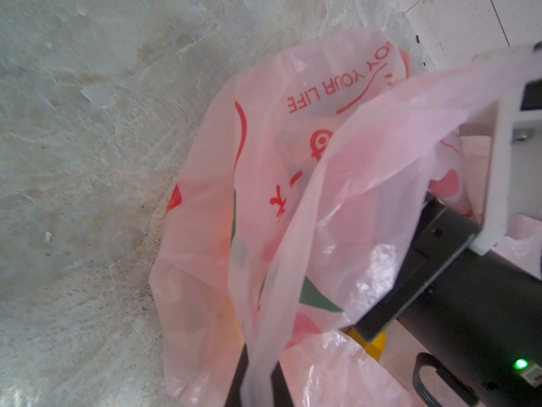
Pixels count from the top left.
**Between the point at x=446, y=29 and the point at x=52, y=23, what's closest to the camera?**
the point at x=52, y=23

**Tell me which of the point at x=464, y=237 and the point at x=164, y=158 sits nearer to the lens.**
the point at x=464, y=237

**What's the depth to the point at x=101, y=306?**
114 mm

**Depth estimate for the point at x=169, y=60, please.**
151 mm

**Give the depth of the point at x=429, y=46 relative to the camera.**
385 mm

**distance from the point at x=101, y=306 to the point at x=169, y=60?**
146 mm

